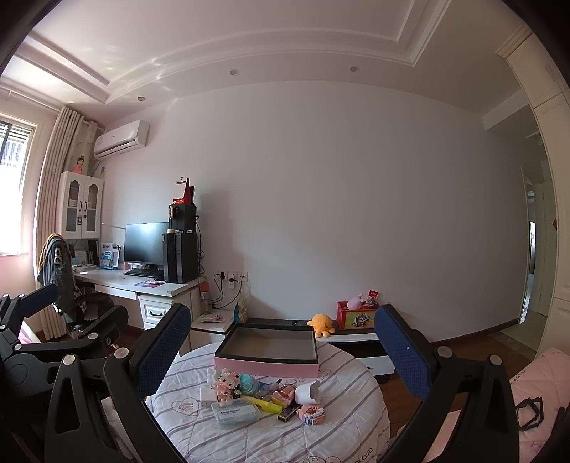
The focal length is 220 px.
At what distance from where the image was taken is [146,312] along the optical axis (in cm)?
126.7

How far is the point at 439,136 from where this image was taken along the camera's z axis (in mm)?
1595

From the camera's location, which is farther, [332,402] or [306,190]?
[306,190]

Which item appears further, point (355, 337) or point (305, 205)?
point (305, 205)

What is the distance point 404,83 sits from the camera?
144.6 cm

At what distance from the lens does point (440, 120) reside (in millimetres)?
1580

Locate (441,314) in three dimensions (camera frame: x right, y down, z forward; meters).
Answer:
(1.541, 0.677, 1.612)

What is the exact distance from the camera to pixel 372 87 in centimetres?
164.5

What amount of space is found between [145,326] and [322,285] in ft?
4.564

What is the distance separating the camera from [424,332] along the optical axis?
1.630 m

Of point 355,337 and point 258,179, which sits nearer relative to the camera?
point 355,337

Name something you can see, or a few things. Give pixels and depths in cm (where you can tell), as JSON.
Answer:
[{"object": "yellow marker", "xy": [265, 404], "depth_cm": 37.4}, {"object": "floss case", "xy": [235, 413], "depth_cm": 32.7}, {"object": "white cup", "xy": [308, 392], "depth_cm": 37.7}, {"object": "pink box", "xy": [267, 367], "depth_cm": 51.4}, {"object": "low cabinet", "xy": [356, 338], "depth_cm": 133.4}, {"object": "striped quilt", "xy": [338, 435]}]

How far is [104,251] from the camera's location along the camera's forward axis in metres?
1.870

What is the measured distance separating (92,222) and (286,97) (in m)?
2.479

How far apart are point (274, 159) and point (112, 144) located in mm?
1857

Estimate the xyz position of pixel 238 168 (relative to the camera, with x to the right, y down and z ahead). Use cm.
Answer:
(-35.6, -63.7, 177.0)

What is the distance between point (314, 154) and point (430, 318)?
1.832 metres

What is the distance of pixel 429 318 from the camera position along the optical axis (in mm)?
1625
